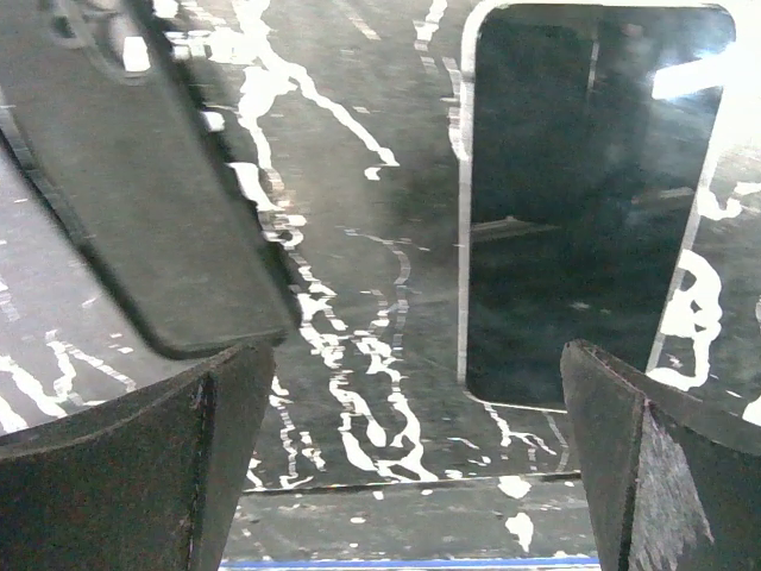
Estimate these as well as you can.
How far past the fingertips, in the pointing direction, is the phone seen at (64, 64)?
Something like 0.085 metres.
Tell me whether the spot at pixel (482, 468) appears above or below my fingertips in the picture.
The spot at pixel (482, 468) appears below the fingertips in the picture.
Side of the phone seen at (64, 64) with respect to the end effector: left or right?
Left, judging by the image.
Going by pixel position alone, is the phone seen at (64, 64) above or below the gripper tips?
In the shot, the phone seen at (64, 64) is above the gripper tips.
